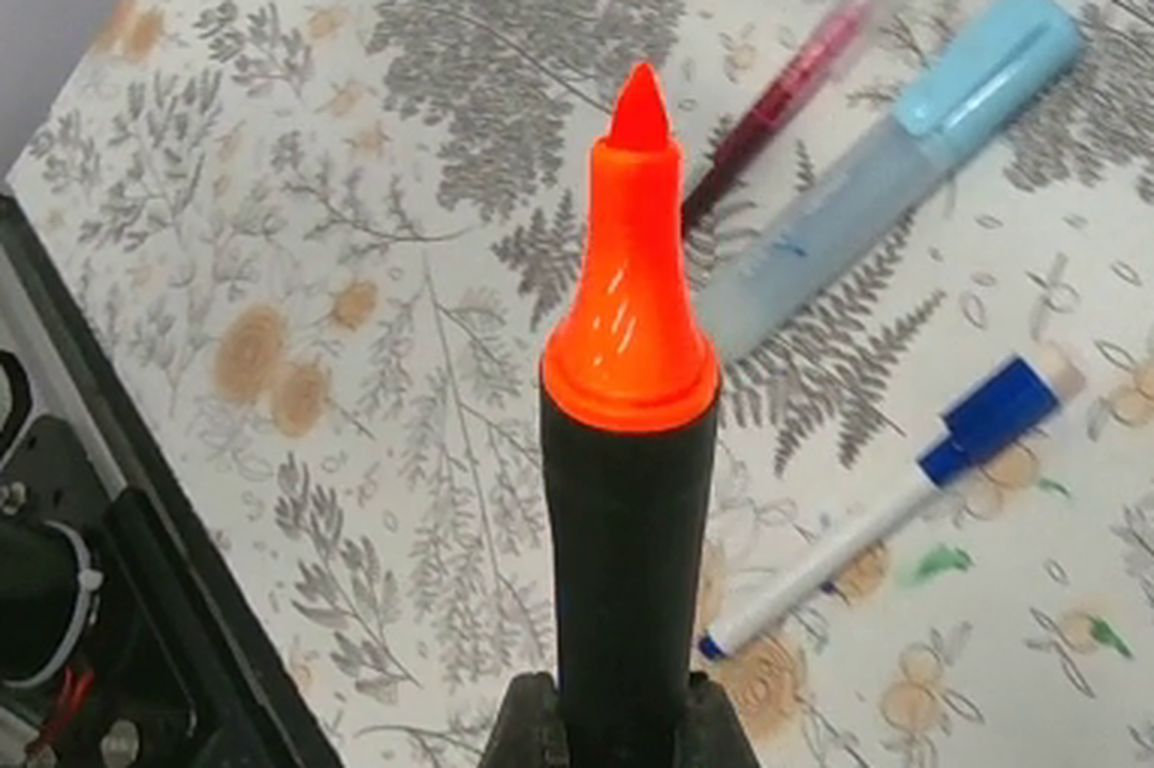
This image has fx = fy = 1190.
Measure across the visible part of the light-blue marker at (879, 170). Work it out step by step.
True size ~ 2.1 cm
Edge pixels: (857, 146), (913, 205)
Size in the image = sqrt((913 - 857)**2 + (205 - 146)**2) = 81 px
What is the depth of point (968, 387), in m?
0.28
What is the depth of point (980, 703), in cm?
26.4
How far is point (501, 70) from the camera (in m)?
0.41
